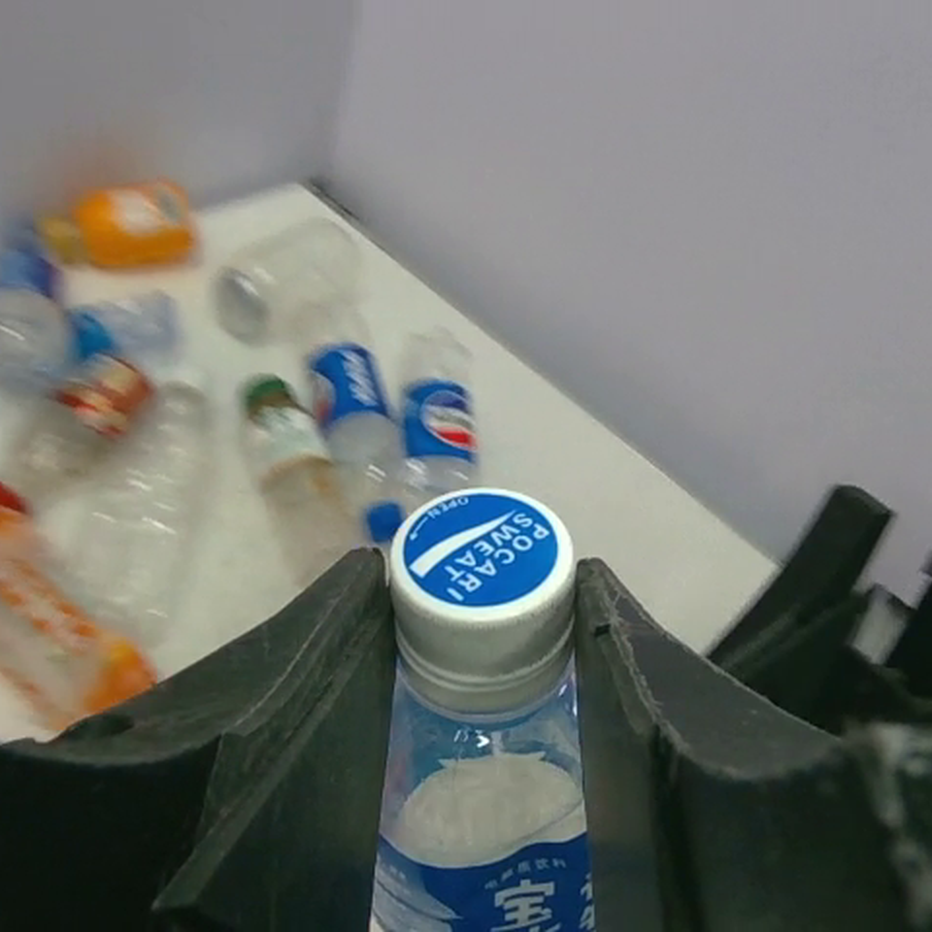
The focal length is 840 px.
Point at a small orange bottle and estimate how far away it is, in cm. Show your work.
Location: (129, 224)
Endpoints: (43, 240), (190, 218)
Size in the image = sqrt((190 - 43)^2 + (240 - 218)^2) = 149 px
True size: about 11.8 cm
Distance = focal length * true size / size in the image = 840 * 11.8 / 149 = 66.5 cm
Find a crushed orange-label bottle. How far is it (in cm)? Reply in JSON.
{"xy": [76, 668], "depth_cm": 43.8}
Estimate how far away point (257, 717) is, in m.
0.077
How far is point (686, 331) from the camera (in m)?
0.765
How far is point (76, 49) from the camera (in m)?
0.622
